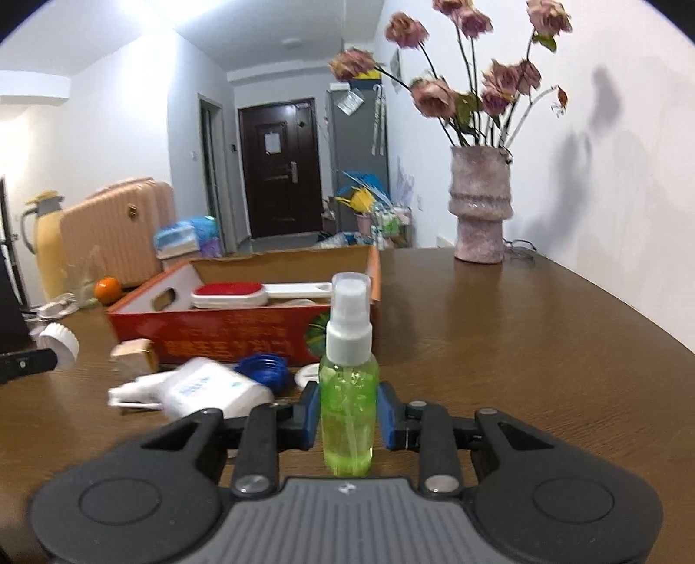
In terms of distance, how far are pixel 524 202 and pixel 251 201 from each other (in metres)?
4.56

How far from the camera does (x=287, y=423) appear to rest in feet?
0.32

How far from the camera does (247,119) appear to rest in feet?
13.29

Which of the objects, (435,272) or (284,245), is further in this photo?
(284,245)

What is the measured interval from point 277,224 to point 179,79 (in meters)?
2.79

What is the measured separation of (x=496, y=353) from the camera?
321mm

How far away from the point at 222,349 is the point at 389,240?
198.2 cm

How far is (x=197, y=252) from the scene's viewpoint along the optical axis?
0.60 metres

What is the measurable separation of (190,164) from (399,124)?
2089mm

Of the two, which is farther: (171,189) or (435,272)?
(171,189)

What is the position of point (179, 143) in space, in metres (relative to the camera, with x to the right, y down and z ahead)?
(-1.620, -1.620, 2.473)

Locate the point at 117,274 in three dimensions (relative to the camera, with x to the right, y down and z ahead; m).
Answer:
(-0.528, -0.088, 0.597)

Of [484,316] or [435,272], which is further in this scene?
[435,272]

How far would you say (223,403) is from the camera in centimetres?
21.7

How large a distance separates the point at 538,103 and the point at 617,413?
2.316 feet

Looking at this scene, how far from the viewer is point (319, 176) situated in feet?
14.79

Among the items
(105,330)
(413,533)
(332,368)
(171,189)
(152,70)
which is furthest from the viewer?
(152,70)

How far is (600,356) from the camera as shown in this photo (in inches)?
11.33

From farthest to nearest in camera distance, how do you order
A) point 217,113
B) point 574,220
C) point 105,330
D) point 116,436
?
1. point 217,113
2. point 574,220
3. point 105,330
4. point 116,436

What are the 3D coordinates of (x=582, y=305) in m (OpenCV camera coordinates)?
(0.364, -0.011, 0.409)

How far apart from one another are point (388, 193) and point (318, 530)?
3122mm

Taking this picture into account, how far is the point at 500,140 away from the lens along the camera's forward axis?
0.50 metres

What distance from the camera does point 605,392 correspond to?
0.24m
